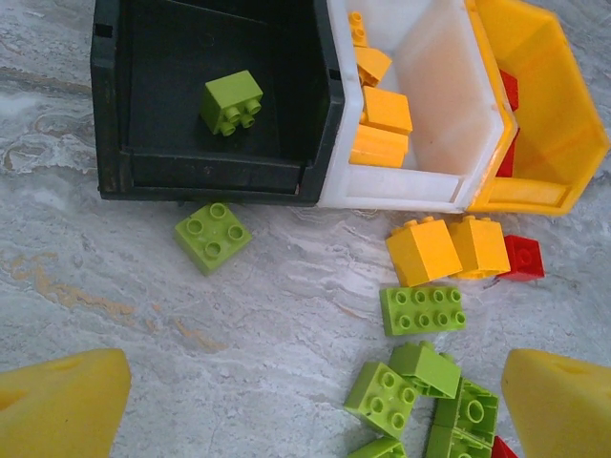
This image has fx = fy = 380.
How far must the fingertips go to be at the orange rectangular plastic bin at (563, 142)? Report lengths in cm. 33.6
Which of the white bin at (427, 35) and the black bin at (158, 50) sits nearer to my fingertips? black bin
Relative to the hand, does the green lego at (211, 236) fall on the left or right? left
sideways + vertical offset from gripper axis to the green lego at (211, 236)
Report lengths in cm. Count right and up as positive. (-5.8, -2.3)
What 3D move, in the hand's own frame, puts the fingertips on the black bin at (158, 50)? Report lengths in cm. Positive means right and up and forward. (-10.8, 7.3, 21.4)
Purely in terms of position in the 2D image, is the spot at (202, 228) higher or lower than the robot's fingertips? higher
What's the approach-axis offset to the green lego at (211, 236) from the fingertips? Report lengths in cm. 11.9
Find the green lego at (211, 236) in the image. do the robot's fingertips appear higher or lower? lower
